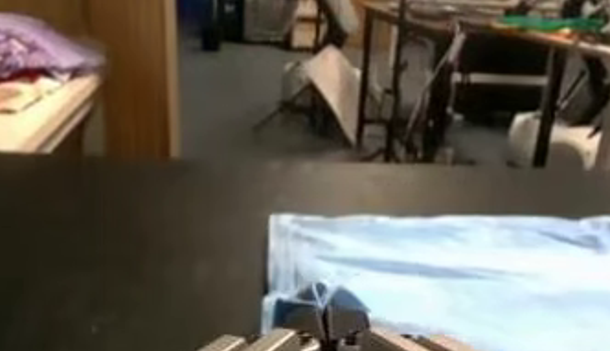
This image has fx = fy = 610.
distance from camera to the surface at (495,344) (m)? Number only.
0.35
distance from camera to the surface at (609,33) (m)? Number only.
1.78
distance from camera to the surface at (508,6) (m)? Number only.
3.31
